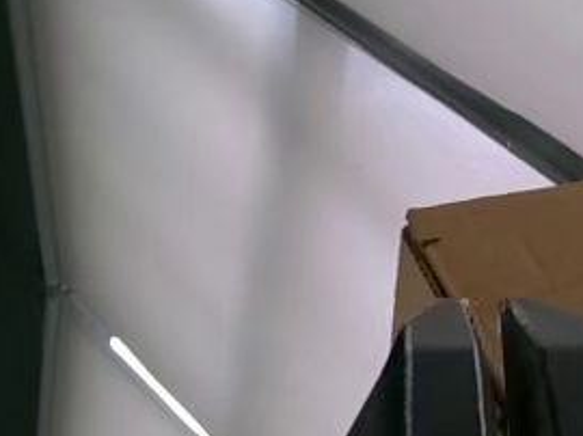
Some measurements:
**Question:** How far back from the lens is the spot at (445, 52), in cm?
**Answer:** 79.7 centimetres from the camera.

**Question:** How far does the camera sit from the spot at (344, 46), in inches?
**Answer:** Roughly 34.6 inches from the viewpoint.

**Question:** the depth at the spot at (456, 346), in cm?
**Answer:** Roughly 8.0 centimetres.

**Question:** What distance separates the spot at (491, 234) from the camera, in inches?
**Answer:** Looks like 5.3 inches.

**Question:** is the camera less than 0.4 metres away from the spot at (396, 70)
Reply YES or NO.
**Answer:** NO

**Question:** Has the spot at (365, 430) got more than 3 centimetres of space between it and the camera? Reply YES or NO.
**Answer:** YES

